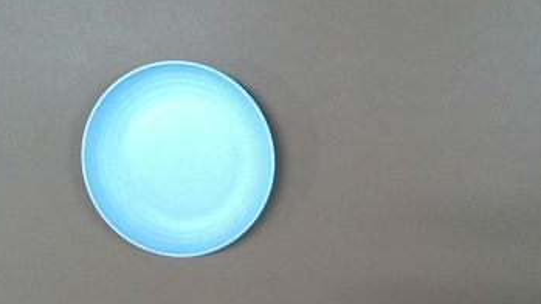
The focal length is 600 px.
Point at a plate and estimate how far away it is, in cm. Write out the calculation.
Position in the image: (177, 138)
Opposite edges: (178, 61), (178, 256)
Span in the image = 256 - 61 = 195 px
Actual span ≈ 20.0 cm
Distance from the camera = focal length × actual span / span in the image = 600 × 20.0 / 195 = 61.5 cm
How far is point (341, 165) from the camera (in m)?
0.634
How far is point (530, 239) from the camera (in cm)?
64.4
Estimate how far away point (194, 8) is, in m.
0.605
